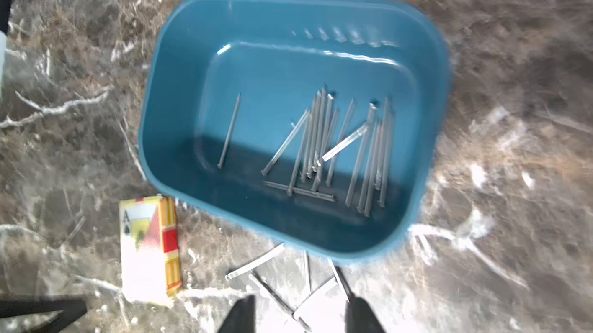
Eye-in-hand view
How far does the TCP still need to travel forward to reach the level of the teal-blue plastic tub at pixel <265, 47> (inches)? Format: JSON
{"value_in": 9.3}
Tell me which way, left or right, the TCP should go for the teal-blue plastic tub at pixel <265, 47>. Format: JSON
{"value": "left"}
